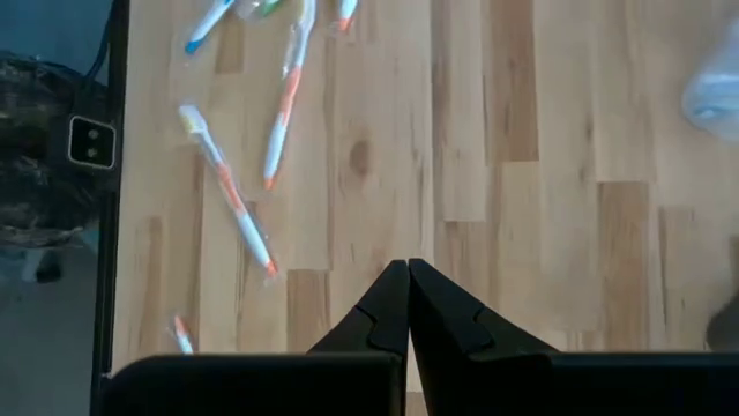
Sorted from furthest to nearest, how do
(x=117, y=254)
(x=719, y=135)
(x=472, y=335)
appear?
(x=117, y=254) > (x=719, y=135) > (x=472, y=335)

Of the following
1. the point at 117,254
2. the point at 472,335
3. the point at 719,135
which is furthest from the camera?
the point at 117,254

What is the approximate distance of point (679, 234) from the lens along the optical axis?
289 mm

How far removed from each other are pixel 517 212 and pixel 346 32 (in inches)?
8.79

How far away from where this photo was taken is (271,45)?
359 millimetres

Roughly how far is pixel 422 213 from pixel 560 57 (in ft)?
0.58

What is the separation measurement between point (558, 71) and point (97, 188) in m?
0.45

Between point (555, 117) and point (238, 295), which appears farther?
point (238, 295)

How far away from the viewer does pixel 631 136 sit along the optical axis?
0.985 ft

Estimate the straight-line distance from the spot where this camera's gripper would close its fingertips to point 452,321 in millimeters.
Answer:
42

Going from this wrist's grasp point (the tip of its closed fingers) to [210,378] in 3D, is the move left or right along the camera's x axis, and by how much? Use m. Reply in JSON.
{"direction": "left", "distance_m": 0.026}

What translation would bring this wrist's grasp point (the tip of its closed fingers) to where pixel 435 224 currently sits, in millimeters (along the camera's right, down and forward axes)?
(39, -4, 212)

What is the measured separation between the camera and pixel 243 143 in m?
0.36

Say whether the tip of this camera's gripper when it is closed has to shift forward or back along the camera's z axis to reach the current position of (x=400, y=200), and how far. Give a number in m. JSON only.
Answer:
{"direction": "forward", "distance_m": 0.218}

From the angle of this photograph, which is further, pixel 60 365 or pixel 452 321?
pixel 60 365

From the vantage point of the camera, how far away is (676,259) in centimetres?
28.8

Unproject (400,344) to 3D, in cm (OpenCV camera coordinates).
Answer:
(0.4, 2.2, 6.1)

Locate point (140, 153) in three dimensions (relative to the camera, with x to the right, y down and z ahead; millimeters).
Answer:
(-239, -55, 374)

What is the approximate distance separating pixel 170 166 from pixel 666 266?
444 mm

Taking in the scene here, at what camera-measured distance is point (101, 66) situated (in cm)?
39.0

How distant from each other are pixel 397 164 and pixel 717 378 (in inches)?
11.81

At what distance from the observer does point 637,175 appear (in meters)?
0.30

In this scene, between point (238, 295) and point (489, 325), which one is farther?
point (238, 295)

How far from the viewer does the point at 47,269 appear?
0.39 m

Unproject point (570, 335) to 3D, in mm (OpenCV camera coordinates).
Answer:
(154, 101, 296)

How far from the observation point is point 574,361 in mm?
35

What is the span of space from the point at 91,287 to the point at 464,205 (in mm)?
378
